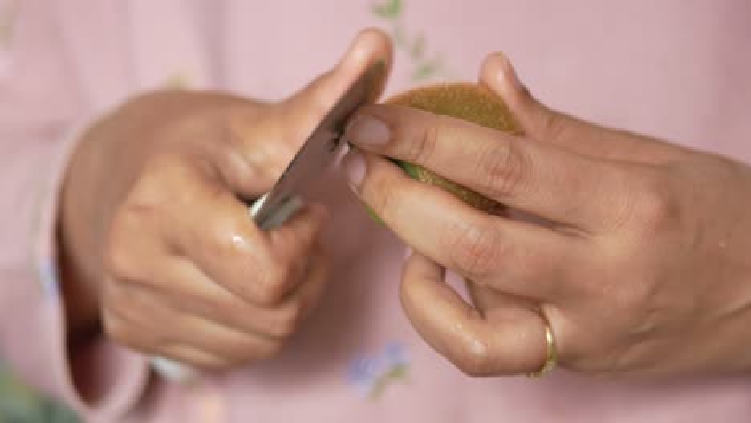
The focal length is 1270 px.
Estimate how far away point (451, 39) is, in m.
0.553
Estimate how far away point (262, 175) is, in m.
0.505
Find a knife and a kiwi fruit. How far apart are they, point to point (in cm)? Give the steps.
Knife: pixel (299, 178), depth ≈ 42.4 cm
Kiwi fruit: pixel (462, 109), depth ≈ 44.0 cm
Offset in the image plane ≈ 6.1 cm
Depth offset = 44.0 - 42.4 = 1.6 cm
Total distance = √(offset in the image plane² + depth offset²) = √(6.1² + 1.6²) = 6.3 cm
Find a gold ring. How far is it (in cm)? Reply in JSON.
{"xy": [549, 354], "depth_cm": 43.8}
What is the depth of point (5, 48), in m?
0.649
